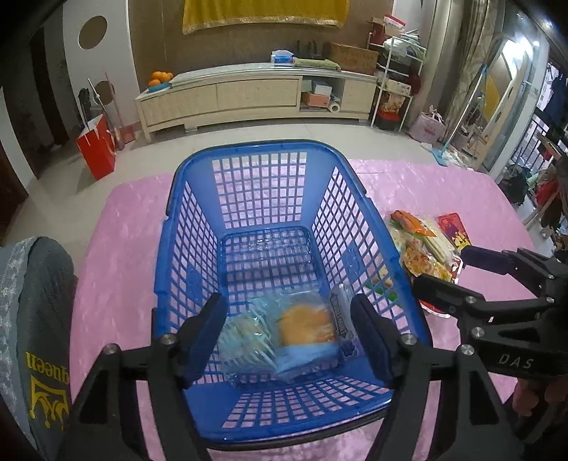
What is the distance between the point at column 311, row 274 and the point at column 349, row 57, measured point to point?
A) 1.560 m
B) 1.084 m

A

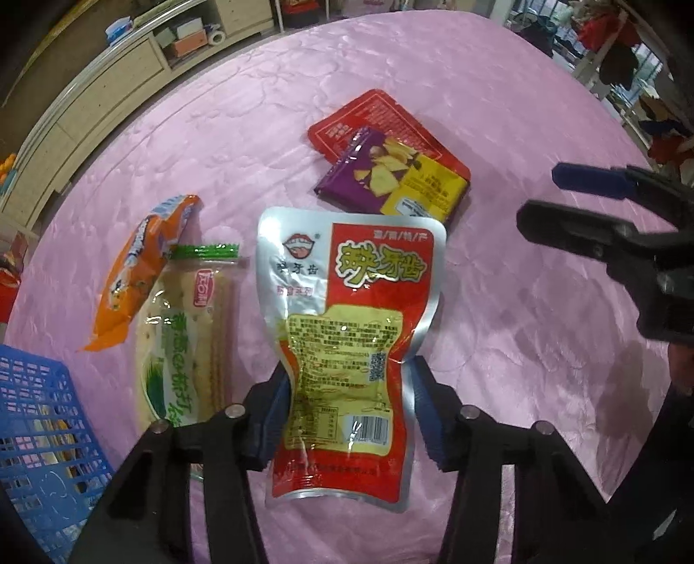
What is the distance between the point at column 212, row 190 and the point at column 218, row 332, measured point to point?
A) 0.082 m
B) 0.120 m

A

